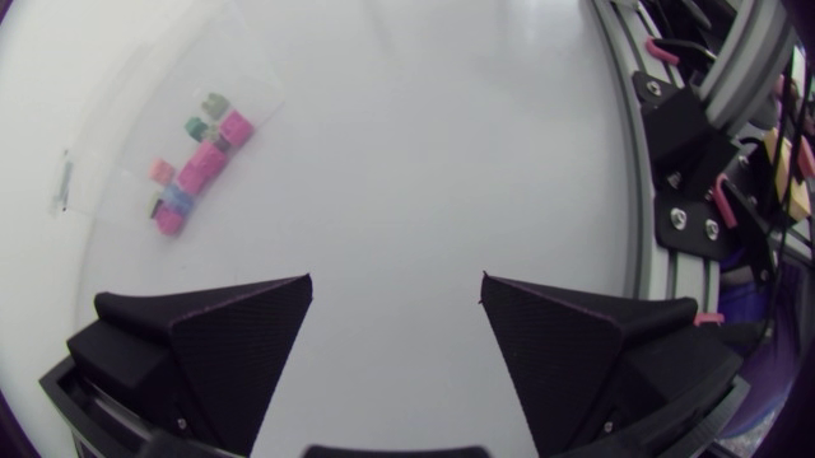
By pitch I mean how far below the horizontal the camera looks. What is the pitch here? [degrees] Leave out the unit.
69
